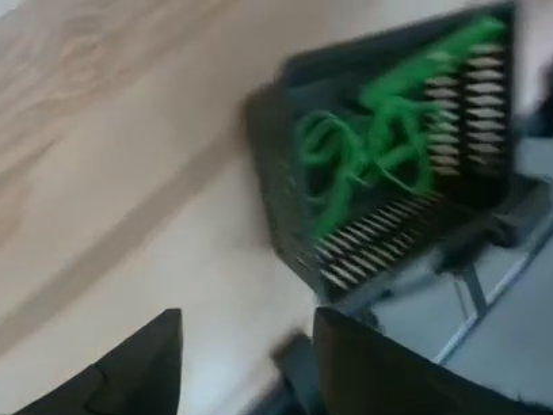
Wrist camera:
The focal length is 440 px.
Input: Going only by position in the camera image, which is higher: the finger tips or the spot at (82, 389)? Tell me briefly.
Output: In the camera image, the finger tips appear higher than the spot at (82, 389).
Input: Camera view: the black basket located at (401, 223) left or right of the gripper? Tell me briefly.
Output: Easy: right.
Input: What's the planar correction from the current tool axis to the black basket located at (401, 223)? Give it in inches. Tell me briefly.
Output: You'd move 4.1 in to the right and 0.8 in down.
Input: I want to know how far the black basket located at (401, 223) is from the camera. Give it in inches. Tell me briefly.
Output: 10.5 in.
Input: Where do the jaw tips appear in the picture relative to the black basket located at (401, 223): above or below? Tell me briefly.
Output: The jaw tips appear below the black basket located at (401, 223) in the picture.
